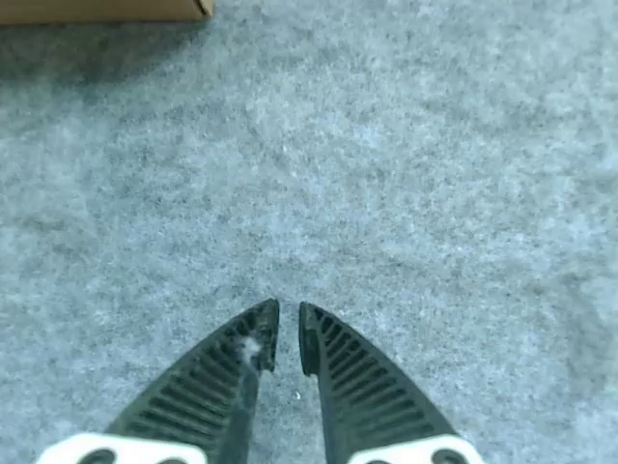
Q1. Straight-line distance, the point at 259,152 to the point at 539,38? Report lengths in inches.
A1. 4

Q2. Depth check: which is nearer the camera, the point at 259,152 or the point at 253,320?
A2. point at 253,320

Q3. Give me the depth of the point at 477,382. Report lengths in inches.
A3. 5

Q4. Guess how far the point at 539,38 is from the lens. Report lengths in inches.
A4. 6

